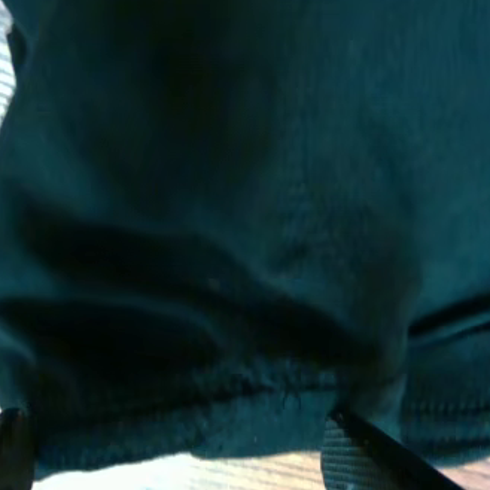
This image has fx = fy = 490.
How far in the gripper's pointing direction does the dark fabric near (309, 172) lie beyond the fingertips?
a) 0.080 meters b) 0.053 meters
a
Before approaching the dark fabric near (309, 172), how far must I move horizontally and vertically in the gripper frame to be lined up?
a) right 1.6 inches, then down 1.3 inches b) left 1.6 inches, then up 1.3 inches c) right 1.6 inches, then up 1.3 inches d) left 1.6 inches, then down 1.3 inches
c
